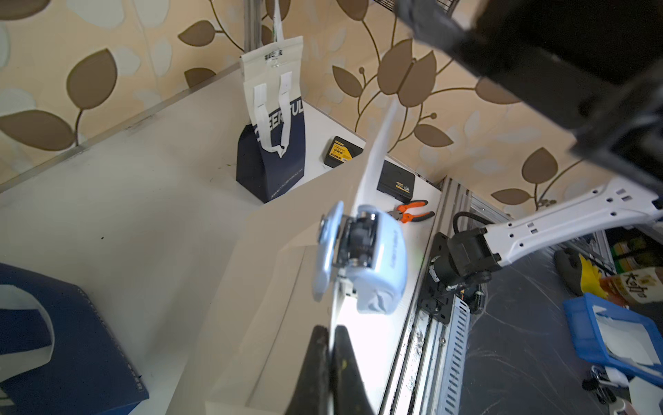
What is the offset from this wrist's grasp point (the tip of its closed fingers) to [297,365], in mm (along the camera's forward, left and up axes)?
(9, 15, -16)

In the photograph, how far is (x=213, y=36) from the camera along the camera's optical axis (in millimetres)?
611

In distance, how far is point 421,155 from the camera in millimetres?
720

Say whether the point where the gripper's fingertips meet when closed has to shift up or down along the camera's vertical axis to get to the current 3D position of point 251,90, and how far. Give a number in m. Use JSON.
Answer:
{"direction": "up", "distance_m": 0.206}

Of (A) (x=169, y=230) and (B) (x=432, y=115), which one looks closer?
(A) (x=169, y=230)

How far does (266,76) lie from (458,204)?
0.591m

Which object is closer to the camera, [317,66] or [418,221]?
[418,221]

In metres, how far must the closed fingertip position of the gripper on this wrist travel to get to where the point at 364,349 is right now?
0.370

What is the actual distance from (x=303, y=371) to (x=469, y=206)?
0.728 meters

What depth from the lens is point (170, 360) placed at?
1.093 ft

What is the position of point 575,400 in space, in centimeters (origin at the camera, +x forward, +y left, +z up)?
(46.3, -49.0, -36.3)

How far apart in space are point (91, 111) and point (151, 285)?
0.360m

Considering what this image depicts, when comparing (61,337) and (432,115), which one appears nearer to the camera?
(61,337)

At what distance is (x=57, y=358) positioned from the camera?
22.9cm

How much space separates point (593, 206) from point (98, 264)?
75.7 centimetres

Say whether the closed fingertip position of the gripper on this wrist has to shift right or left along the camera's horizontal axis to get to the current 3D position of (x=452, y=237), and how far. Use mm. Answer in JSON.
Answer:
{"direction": "right", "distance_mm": 235}

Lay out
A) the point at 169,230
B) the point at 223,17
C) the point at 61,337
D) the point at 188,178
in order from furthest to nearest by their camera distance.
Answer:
the point at 223,17 > the point at 188,178 > the point at 169,230 > the point at 61,337

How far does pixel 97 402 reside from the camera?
230 millimetres

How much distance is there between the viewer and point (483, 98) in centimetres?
55.1

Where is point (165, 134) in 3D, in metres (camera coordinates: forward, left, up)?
(0.517, 0.369, 0.151)

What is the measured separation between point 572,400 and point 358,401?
696 mm

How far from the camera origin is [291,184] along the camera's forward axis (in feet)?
1.718

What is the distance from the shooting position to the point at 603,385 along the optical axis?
475mm

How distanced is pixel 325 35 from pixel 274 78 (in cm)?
38.2

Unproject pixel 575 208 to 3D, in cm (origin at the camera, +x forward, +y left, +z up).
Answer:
(35.0, -37.2, -0.2)

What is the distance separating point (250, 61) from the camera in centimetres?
30.2

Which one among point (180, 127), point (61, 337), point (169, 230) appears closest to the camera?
point (61, 337)
